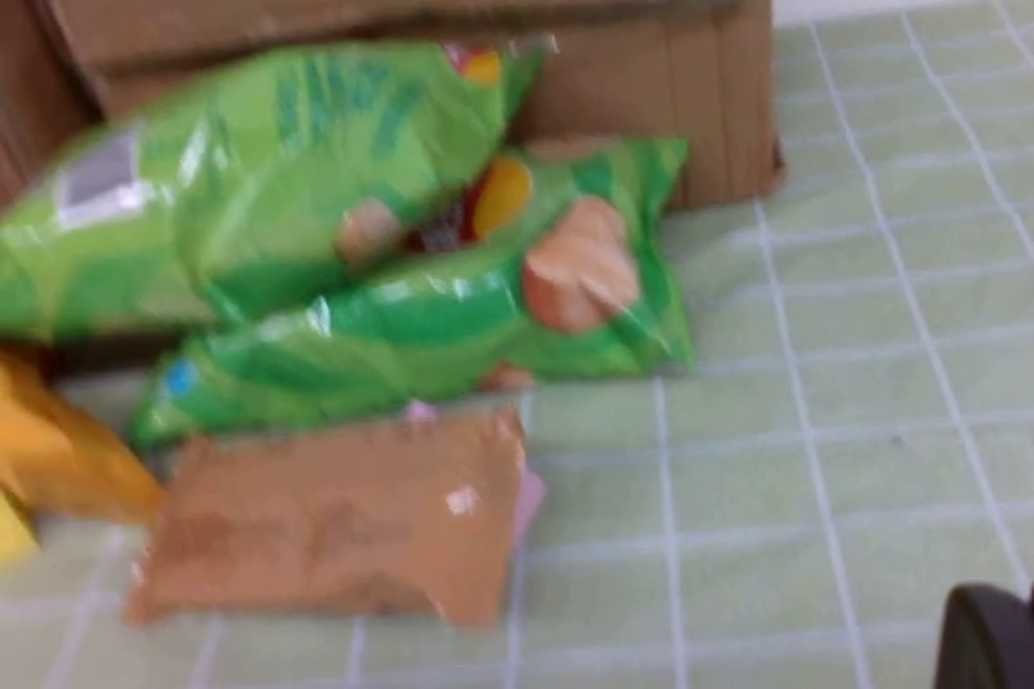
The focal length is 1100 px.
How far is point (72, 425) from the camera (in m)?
0.362
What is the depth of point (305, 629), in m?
0.341
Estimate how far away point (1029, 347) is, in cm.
38.5
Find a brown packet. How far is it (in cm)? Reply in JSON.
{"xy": [330, 520], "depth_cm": 31.4}
